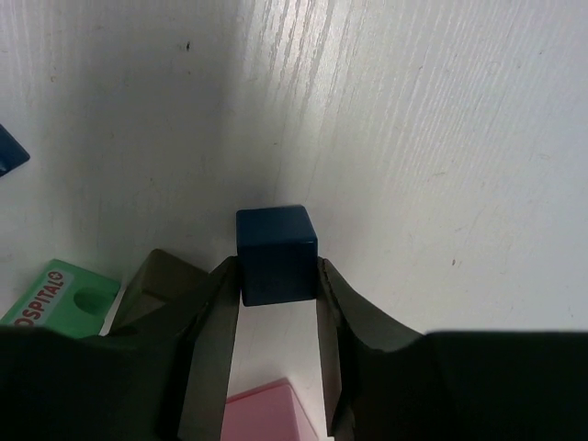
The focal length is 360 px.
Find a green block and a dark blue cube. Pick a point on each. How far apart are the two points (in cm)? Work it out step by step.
Green block: at (70, 299), depth ≈ 13.7 cm
Dark blue cube: at (277, 238), depth ≈ 13.3 cm
Offset in the image plane ≈ 8.3 cm
Depth offset = 13.7 − 13.3 = 0.4 cm
Total distance = √(offset in the image plane² + depth offset²) = √(8.3² + 0.4²) = 8.3 cm
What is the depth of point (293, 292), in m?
0.142
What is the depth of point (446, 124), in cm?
15.1
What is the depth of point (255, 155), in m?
0.144
